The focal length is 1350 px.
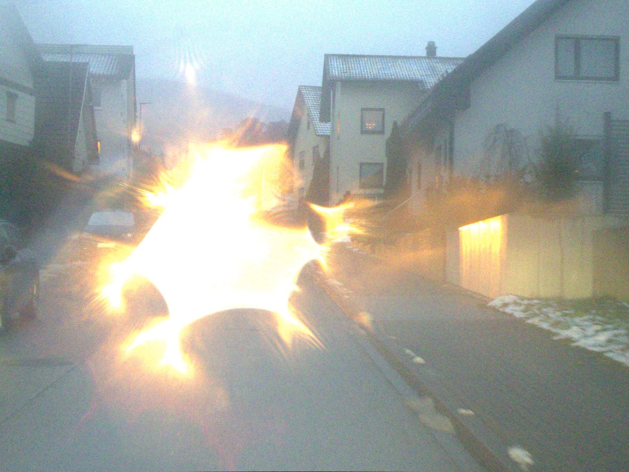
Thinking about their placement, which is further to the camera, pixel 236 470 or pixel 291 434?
pixel 291 434

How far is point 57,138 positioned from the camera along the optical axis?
172ft

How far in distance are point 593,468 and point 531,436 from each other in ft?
3.55

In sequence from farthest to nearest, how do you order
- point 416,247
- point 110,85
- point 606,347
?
point 110,85
point 416,247
point 606,347

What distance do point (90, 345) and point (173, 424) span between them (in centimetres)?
597

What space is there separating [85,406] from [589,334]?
6.78 meters

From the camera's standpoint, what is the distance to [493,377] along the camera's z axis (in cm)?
1167

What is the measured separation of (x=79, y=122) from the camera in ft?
213

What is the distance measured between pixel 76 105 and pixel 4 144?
23.4 meters

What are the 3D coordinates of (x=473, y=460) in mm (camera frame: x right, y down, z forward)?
(960, 1342, 8153)

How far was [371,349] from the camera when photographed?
48.9 ft

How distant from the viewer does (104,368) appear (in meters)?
13.0

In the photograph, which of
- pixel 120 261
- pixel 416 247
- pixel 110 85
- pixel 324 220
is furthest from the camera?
pixel 110 85

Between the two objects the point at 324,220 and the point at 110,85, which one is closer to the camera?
the point at 324,220

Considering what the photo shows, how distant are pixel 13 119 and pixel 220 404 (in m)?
43.3

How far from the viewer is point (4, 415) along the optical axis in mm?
9799

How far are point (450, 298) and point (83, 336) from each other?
7.83 m

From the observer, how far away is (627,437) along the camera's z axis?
8.52m

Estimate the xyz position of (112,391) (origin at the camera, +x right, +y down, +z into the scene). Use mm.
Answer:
(-1670, 1278, 11119)

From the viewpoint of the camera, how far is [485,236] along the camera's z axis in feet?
77.4

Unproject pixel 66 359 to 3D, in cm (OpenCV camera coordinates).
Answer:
(-264, 131, 1428)

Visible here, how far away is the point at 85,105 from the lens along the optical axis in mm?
65755
